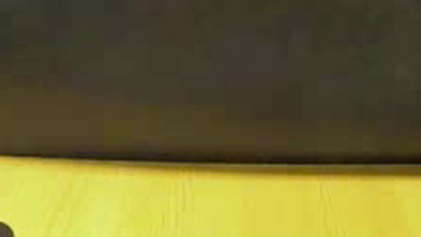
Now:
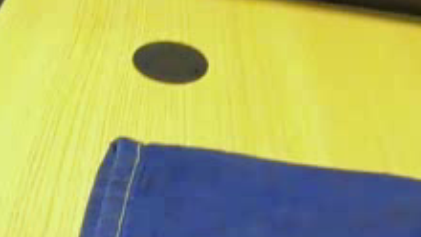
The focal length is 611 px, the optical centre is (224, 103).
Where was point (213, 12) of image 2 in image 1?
[48, 186]
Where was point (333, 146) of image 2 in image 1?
out of view
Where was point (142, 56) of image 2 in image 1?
out of view
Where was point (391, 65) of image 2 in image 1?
[211, 226]
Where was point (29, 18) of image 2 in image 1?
out of view
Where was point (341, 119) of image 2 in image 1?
out of view
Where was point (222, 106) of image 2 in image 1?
out of view
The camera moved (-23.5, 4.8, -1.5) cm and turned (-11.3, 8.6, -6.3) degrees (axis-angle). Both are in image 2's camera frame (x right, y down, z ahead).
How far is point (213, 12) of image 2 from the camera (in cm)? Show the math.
In image 1: (48, 186)
Lens distortion: too large to triangulate
Depth ≈ 53.5 cm
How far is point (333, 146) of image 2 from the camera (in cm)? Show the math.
In image 1: out of view, so can't triangulate
Depth ≈ 40.4 cm
